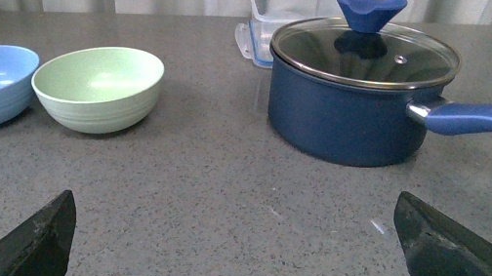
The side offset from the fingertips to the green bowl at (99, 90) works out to 12.3 centimeters left.
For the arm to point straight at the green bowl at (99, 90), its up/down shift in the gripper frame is 13.6 centimeters down.
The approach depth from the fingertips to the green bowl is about 33.6 centimeters.
